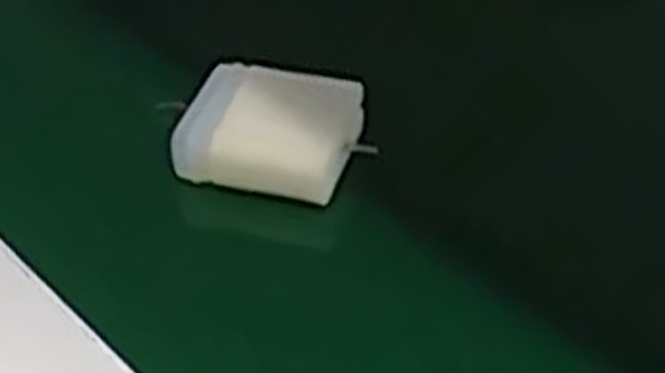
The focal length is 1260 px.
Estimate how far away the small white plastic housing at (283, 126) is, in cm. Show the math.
Endpoints: (180, 115), (374, 151)
Real size ≈ 5.9 cm
Size in the image = √((374 − 180)² + (151 − 115)²) = 197 px
Depth = focal length × real size ÷ size in the image = 1260 × 5.9 ÷ 197 = 37.7 cm
